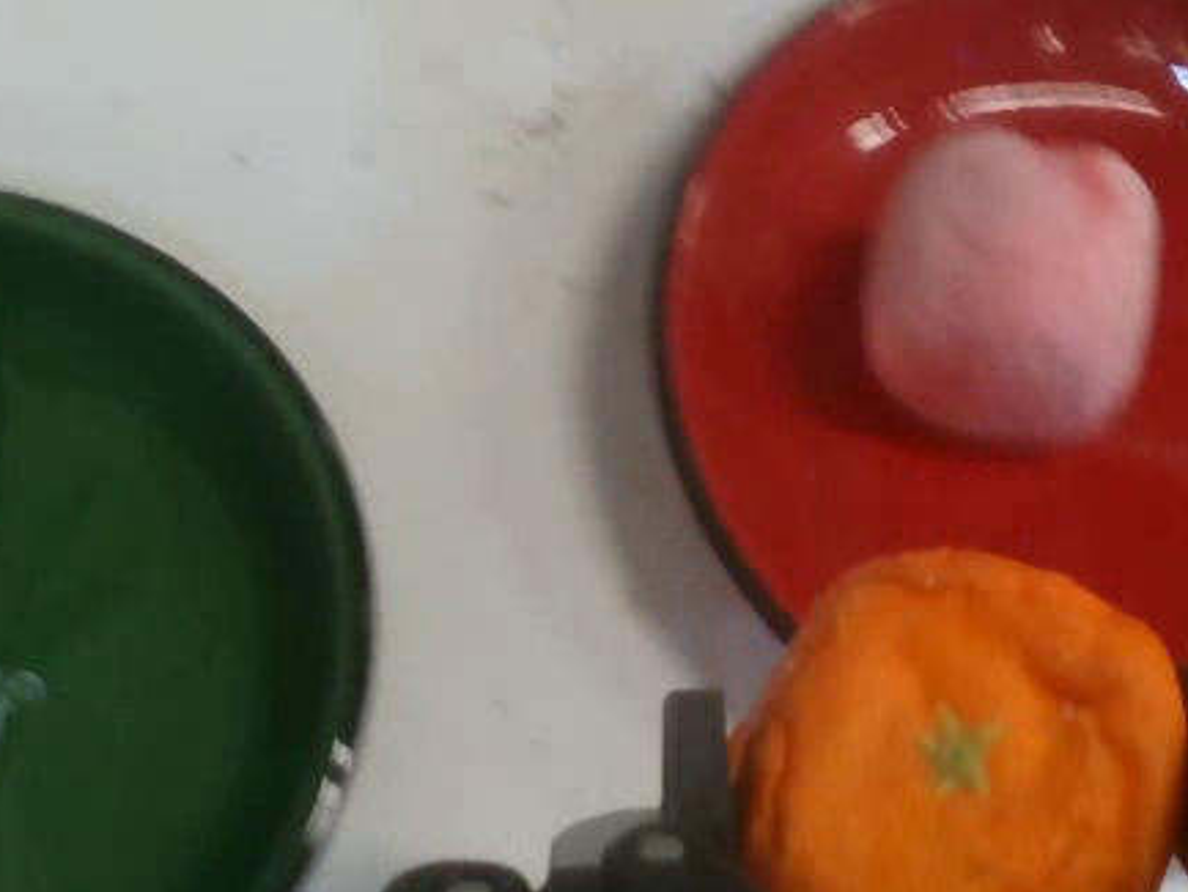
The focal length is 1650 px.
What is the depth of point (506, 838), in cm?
35.9
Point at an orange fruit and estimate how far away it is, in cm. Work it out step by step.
Pixel: (958, 756)
Endpoints: (749, 721), (1166, 856)
Size in pixels = sqrt((1166 - 749)^2 + (856 - 721)^2) = 438 px
Real size: about 4.2 cm
Depth = focal length * real size / size in pixels = 1650 * 4.2 / 438 = 15.8 cm
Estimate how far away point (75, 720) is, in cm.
35.5
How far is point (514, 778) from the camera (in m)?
0.365
